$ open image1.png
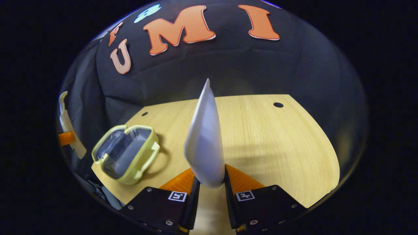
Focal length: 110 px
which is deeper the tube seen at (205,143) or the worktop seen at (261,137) the worktop
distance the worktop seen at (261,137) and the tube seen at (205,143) 29.7 centimeters
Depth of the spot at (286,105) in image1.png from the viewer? 42.1 centimeters
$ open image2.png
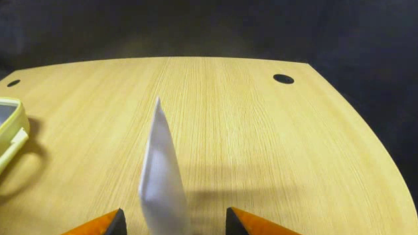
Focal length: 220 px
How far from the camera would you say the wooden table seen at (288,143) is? 32.4 centimeters
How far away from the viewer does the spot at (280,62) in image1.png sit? 36.0 centimeters
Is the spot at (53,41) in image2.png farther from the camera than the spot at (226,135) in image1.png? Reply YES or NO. YES
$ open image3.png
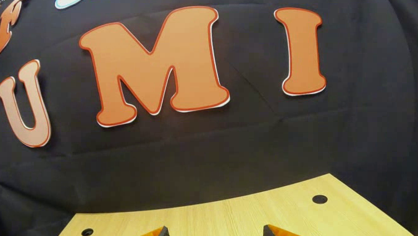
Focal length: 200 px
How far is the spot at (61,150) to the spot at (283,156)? 70.3 centimeters
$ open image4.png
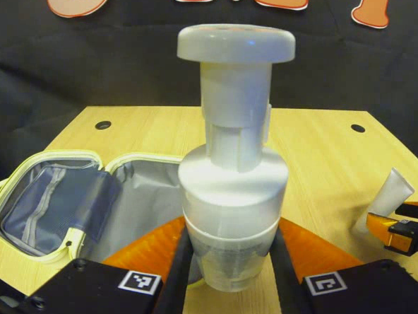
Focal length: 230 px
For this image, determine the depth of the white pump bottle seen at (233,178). 9.0 centimeters
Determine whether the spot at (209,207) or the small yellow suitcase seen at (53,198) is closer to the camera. the spot at (209,207)
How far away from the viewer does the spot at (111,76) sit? 68.1 centimeters
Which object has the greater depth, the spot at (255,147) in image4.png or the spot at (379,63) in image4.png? the spot at (379,63) in image4.png
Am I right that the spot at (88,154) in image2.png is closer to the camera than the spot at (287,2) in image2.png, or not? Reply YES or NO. YES
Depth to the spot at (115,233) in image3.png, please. 48.9 centimeters
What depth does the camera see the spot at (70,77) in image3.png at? 42.9 centimeters
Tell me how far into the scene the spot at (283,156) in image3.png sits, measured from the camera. 58.5 centimeters
